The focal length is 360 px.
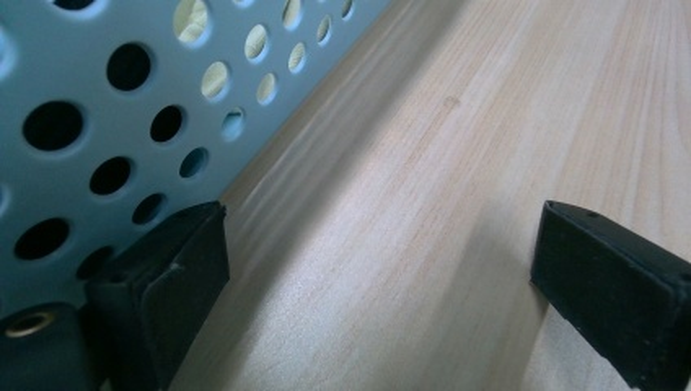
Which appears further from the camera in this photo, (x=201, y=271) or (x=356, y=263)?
(x=356, y=263)

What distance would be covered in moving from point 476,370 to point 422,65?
0.349ft

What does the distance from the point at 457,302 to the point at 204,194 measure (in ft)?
0.247

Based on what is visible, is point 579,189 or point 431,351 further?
point 579,189

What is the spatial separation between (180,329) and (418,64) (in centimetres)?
12.1

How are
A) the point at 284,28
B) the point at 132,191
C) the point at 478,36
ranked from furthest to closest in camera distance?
the point at 478,36 > the point at 284,28 > the point at 132,191

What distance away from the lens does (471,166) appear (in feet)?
0.379

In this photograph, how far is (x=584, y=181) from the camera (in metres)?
0.114

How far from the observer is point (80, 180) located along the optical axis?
62 millimetres

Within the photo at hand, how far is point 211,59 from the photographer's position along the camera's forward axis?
0.077 m

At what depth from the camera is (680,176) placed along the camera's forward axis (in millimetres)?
116

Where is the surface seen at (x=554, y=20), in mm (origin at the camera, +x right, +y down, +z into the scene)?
(91, -77, 153)

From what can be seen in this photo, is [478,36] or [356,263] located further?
[478,36]

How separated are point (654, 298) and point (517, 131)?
0.252 feet

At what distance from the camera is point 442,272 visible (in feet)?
0.323

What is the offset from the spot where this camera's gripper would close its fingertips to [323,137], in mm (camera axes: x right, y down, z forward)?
(-17, -27, 6)

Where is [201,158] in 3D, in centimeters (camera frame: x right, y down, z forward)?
(-3.8, -1.0, 9.3)

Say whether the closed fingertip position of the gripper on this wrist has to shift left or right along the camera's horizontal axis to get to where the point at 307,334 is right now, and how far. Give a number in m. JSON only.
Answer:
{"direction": "left", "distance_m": 0.019}

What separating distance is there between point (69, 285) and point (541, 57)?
0.168m

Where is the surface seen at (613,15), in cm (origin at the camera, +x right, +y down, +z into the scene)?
(11.9, -8.0, 15.6)

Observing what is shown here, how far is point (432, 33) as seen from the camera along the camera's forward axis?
0.481 ft

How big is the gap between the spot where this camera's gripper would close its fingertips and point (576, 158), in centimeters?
7.1

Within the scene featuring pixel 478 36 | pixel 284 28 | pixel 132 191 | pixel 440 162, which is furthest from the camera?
pixel 478 36

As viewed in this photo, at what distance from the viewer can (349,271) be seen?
9.8 centimetres

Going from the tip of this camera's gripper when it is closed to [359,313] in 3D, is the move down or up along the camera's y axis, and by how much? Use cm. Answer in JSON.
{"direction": "down", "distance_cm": 2.3}

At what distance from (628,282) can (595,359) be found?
3.8 cm

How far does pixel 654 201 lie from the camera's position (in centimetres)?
11.1
